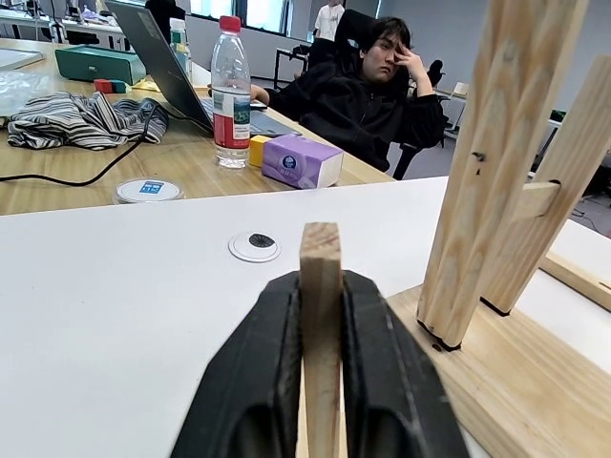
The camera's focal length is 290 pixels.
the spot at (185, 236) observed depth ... 13.1 inches
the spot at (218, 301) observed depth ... 10.4 inches
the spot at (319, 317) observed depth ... 3.4 inches
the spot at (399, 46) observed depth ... 44.3 inches
